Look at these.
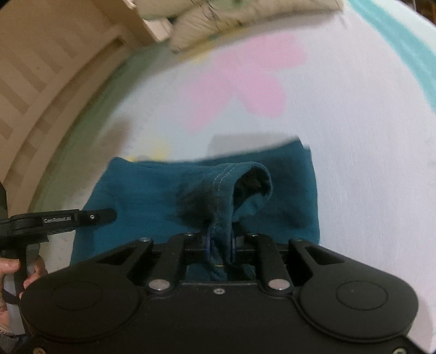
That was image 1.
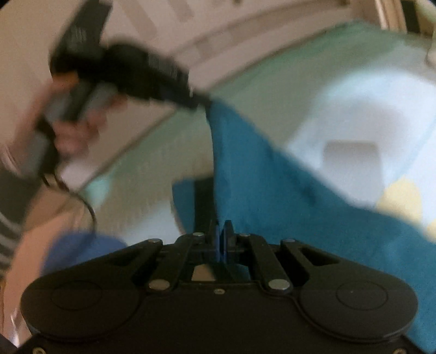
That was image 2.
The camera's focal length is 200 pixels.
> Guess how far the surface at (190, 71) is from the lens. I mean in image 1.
Around 45.5 cm.
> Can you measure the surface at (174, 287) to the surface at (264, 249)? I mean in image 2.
Around 4.2 cm.
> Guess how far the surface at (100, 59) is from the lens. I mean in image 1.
Around 75.1 cm.
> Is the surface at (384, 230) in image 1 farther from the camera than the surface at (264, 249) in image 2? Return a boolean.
True
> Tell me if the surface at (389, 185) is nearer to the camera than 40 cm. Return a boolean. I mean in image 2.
True
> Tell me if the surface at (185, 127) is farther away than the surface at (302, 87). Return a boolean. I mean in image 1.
True
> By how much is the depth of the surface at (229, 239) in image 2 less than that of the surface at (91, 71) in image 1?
61.7 cm.
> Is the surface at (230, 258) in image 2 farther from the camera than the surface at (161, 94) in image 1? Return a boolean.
False
